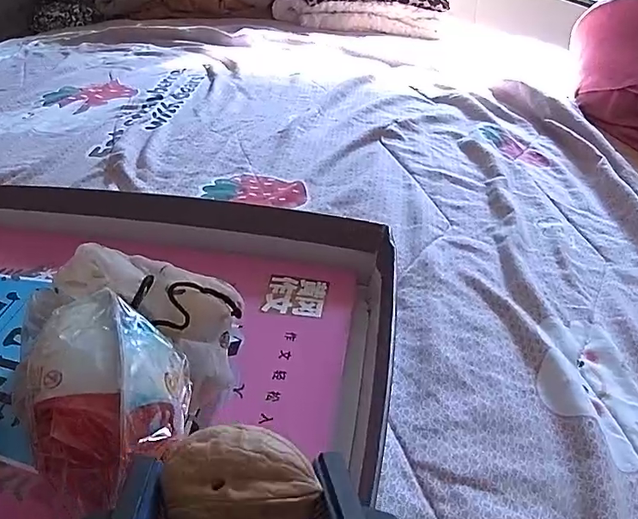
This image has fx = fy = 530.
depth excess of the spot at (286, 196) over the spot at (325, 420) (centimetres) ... 16.9
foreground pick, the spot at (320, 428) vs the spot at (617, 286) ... spot at (320, 428)
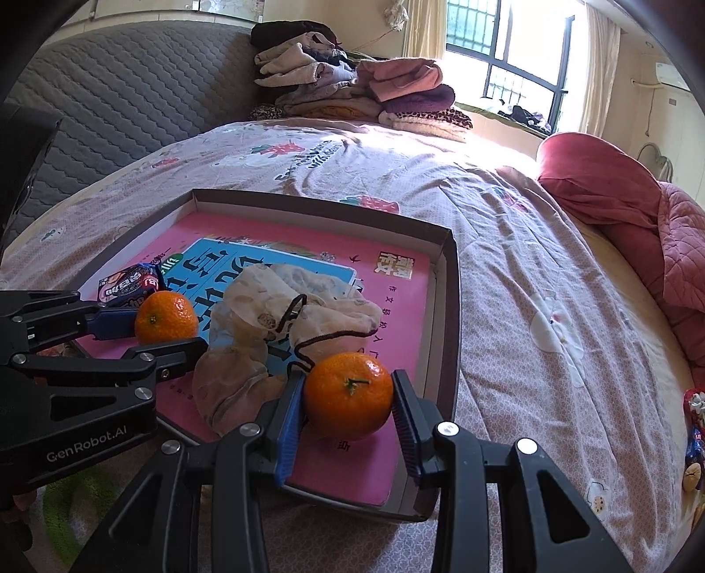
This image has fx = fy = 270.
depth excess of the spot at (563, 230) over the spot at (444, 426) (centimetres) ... 23.8
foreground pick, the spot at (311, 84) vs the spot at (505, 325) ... spot at (505, 325)
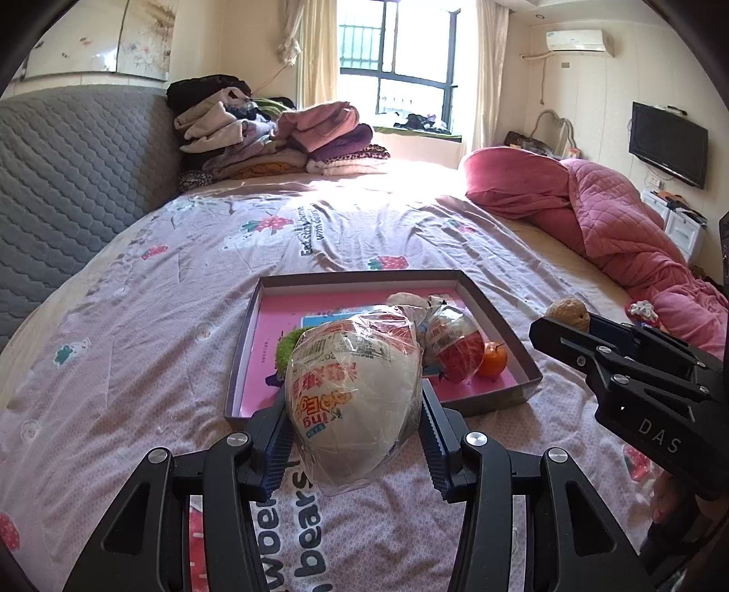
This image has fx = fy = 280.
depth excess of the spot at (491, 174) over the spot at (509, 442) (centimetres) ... 54.3
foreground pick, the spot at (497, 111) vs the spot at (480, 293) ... spot at (480, 293)
